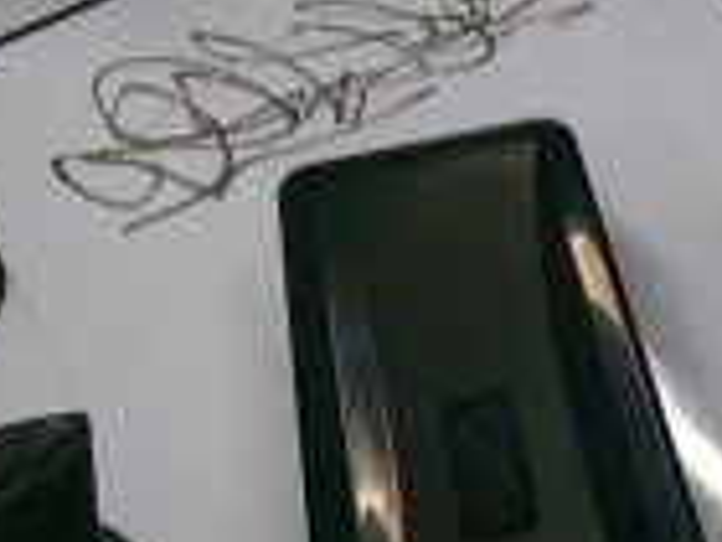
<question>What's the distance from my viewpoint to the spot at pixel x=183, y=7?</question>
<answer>Maybe 0.268 m.</answer>
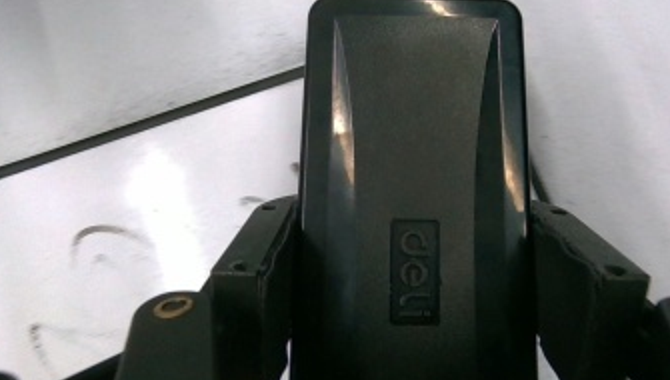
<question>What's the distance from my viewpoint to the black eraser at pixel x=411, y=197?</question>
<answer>Maybe 0.080 m.</answer>
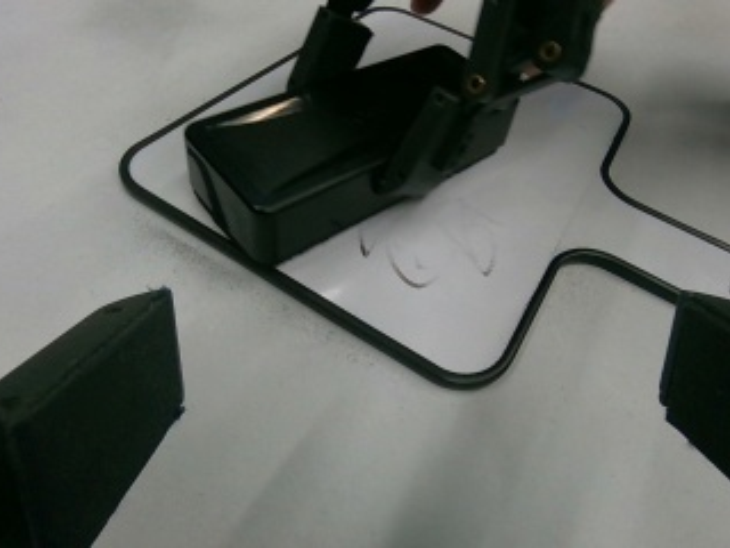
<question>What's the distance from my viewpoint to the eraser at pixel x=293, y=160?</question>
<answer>Maybe 0.160 m.</answer>
